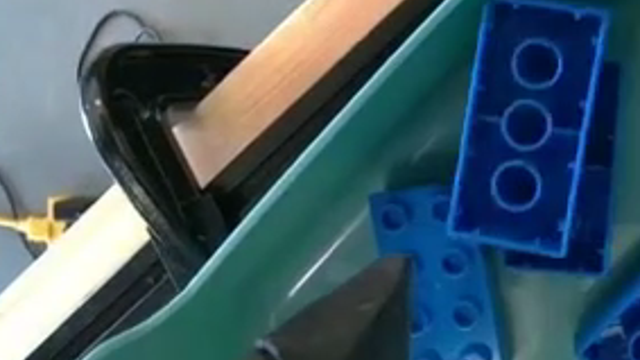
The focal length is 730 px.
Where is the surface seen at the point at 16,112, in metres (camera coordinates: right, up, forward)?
(-0.485, 0.113, 1.337)

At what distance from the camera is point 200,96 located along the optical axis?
27.5 cm

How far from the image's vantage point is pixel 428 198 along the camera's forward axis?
8.71 inches

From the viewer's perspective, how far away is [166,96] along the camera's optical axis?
0.853 ft

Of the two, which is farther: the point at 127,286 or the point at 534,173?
the point at 127,286

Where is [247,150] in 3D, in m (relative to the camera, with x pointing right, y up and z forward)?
(-0.022, 0.009, 0.245)

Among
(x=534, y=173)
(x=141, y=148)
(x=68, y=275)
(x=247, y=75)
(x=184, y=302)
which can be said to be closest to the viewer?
(x=534, y=173)

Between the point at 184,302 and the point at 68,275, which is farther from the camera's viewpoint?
the point at 68,275

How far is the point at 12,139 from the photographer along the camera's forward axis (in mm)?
1348

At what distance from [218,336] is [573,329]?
0.377 feet

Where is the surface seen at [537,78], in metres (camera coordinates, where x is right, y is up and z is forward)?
(0.056, 0.026, 0.183)

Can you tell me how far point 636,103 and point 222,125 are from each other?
13.8 cm

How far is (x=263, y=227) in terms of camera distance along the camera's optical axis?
21.6cm

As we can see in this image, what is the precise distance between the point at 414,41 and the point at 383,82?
14 millimetres

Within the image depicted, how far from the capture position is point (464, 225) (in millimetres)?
193

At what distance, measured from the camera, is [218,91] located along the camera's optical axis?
10.43 inches

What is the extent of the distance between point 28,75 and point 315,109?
1191mm

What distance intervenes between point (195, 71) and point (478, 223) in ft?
0.437

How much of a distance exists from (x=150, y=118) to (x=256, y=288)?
0.064 metres

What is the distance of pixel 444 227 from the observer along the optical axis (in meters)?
0.219

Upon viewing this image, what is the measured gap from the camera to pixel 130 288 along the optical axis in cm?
26.5

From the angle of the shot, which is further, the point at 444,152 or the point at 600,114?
the point at 444,152

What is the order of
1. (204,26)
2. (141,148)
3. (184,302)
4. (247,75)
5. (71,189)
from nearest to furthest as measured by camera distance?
(184,302), (141,148), (247,75), (204,26), (71,189)
